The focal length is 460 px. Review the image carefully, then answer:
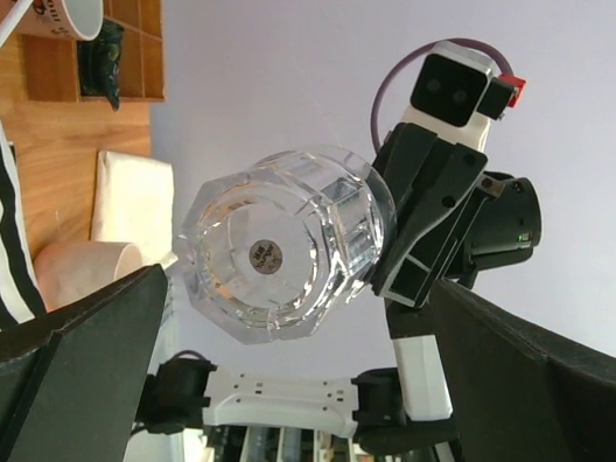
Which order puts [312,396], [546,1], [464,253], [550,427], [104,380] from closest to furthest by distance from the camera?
[550,427]
[104,380]
[464,253]
[312,396]
[546,1]

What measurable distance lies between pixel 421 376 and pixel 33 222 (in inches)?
16.91

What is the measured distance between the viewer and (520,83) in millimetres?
287

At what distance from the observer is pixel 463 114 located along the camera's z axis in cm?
29.4

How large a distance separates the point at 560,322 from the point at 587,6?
21.87 inches

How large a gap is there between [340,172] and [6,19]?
162mm

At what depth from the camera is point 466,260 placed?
14.65 inches

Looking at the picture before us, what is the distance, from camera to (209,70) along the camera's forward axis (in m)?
0.787

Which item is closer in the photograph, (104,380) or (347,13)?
(104,380)

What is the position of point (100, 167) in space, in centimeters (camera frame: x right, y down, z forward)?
(-26.4, -8.1, 57.1)

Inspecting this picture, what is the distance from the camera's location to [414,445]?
54.9cm

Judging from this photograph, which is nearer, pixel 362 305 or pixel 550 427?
pixel 550 427

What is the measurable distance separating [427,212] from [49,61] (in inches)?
15.06

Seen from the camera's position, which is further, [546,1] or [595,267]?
[595,267]

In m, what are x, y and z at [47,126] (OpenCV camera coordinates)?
(-0.271, -0.108, 0.461)

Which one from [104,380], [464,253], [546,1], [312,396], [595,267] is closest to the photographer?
[104,380]

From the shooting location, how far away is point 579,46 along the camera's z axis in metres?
0.744

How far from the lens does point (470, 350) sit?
11.3 cm

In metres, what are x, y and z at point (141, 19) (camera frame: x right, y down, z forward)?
(-0.224, -0.285, 0.598)

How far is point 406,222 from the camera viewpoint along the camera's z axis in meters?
0.242

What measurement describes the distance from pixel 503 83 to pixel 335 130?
0.540 meters

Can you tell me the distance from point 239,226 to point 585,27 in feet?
2.663

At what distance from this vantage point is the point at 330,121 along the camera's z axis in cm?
80.3
